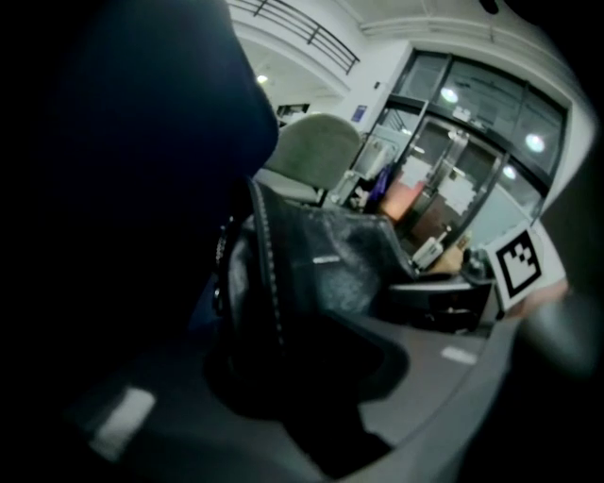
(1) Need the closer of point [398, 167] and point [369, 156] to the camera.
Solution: point [398, 167]
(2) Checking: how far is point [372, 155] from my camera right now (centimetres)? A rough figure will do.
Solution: 253 cm
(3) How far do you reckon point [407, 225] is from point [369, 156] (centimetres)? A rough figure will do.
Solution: 164 cm
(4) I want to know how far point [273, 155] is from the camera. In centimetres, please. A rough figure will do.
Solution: 46 cm
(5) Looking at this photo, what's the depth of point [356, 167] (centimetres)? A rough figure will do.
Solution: 288 cm
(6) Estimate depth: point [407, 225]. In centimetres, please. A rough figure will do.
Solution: 226 cm
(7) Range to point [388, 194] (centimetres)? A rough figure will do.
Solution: 248 cm
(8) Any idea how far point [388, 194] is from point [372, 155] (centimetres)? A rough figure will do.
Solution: 92 cm
